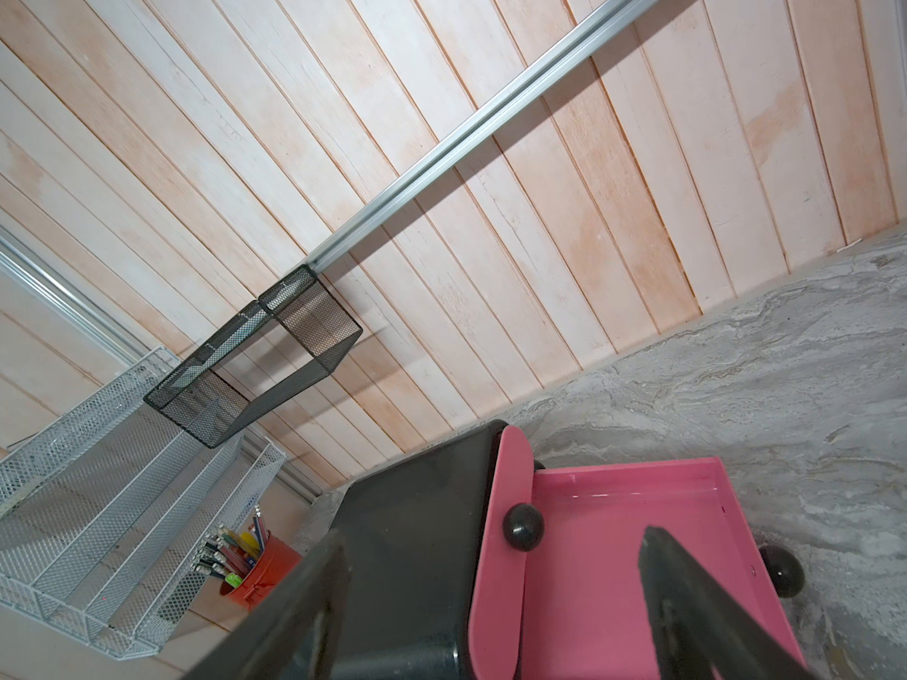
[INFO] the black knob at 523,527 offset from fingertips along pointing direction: 127 millimetres
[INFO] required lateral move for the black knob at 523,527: right
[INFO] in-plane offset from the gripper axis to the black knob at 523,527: 16 millimetres right; 152 millimetres down
